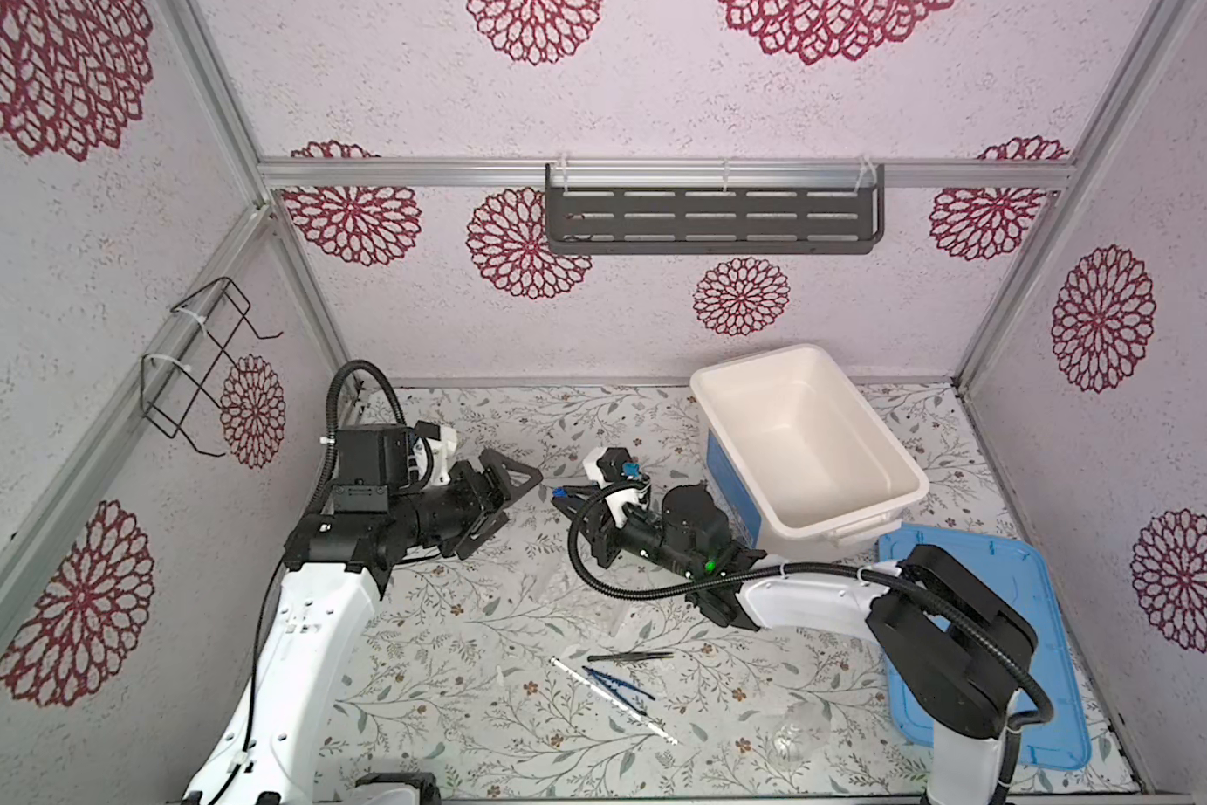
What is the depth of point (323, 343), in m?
1.172
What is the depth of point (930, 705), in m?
0.522
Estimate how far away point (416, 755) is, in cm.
82.1
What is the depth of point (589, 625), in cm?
93.5
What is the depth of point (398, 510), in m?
0.626
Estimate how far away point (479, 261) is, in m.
1.085
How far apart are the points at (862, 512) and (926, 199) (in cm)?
51.6
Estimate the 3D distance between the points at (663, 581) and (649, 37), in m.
0.743
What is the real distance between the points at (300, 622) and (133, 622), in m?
0.414
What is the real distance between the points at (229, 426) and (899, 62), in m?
1.038
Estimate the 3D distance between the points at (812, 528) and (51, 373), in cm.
84.4
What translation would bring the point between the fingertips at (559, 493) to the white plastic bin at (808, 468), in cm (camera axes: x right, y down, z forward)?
39.5, -2.1, 29.5
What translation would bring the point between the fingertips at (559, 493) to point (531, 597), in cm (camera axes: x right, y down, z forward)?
-5.6, 16.4, 13.7
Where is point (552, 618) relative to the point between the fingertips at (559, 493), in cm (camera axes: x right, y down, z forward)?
-2.2, 18.8, 11.3
